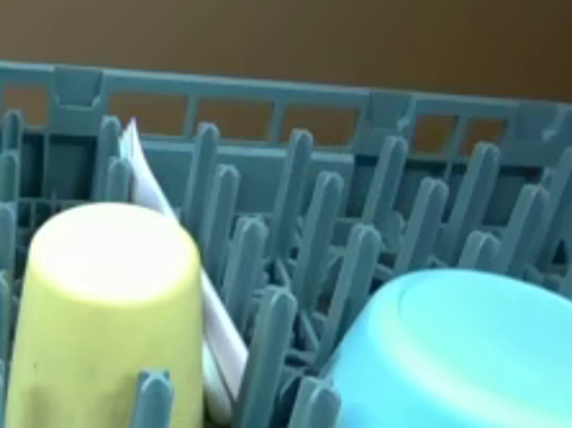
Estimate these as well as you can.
- Is the spot at pixel (350, 144) in excess of 80 cm from the lens? Return a boolean.
= false
- Which object has the greater depth, the spot at pixel (314, 149) or the spot at pixel (475, 383)?
= spot at pixel (314, 149)
- distance from camera to the spot at pixel (483, 119)? (Unit: cm) Roughly is fine. Just the number.
= 55
- Estimate how far from the lens the spot at pixel (62, 44) is. (Unit: cm) Roughly is fine. Just the number.
= 58
- From where this photo was taken, how far away is the spot at pixel (493, 252)? (Unit: cm) Roughly is fine. Just the number.
= 52
- Give me the depth of the spot at pixel (350, 357). (Unit: cm) Roughly is fine. Just the number.
= 32
- Estimate how far the spot at pixel (483, 119) lies from the spot at pixel (350, 357) in the physical scene. (Unit: cm) Roughly is fine. Just the number.
= 27
- Tell me how far it is between the spot at pixel (314, 149) and the spot at pixel (493, 252). (Unit: cm) Roughly is fine. Just the number.
= 12
